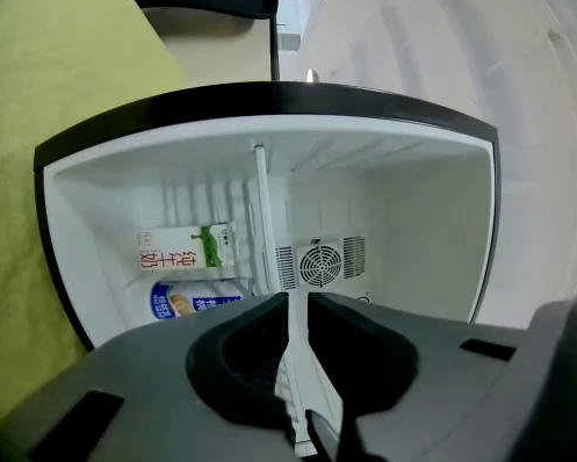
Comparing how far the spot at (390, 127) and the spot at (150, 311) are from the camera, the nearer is the spot at (390, 127).
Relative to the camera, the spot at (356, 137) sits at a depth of 10 cm.
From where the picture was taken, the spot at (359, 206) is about 32 cm away.
